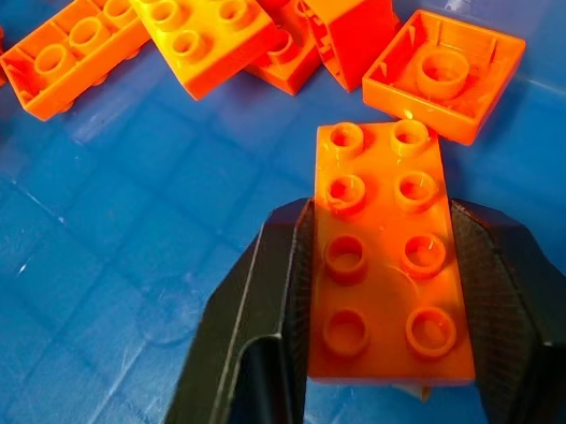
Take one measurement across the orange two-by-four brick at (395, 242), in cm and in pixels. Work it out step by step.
Actual size ≈ 6.1 cm
Edge pixels: (391, 382), (399, 120)
Size in pixels = √((399 − 391)² + (382 − 120)²) = 262 px
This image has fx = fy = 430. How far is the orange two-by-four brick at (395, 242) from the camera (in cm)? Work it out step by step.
Depth = focal length × actual size / size in pixels = 430 × 6.1 / 262 = 10.0 cm
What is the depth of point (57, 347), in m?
0.121
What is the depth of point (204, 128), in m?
0.136
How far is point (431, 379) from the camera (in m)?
0.080
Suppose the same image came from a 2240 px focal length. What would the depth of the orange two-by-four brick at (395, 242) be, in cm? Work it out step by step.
Depth = focal length × actual size / size in pixels = 2240 × 6.1 / 262 = 52.2 cm
